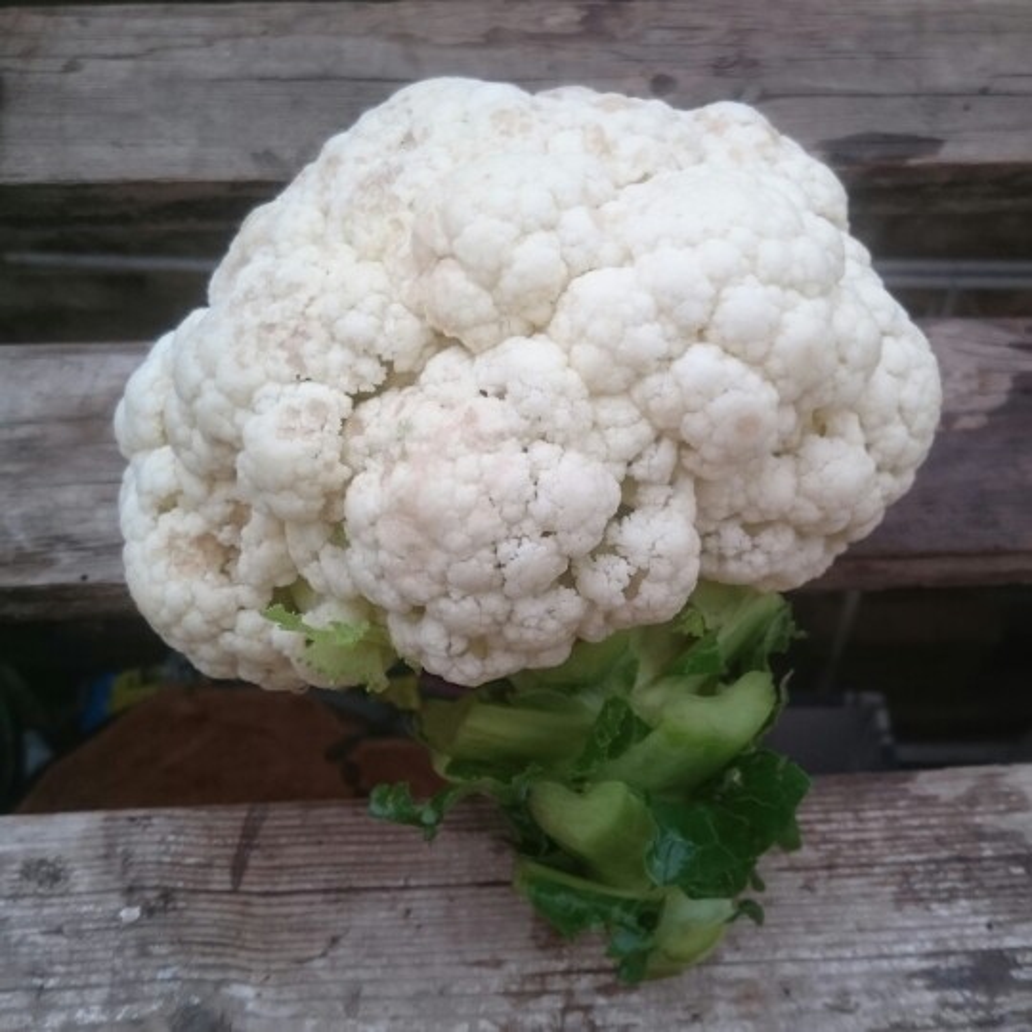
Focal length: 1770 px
The estimated depth of the spot at pixel (690, 438) from the camera is 15 in.
Between the spot at pixel (878, 188) and the cauliflower at (536, 471), the one closer to the camera is the cauliflower at (536, 471).
Comparing how far the cauliflower stem and the spot at pixel (25, 549) are from the camera, the nearer is the cauliflower stem.
Relative to the camera, the green leaf at (727, 826) sits at a depth of 16 in.
From the lens, the spot at pixel (805, 379) is about 15 in away.
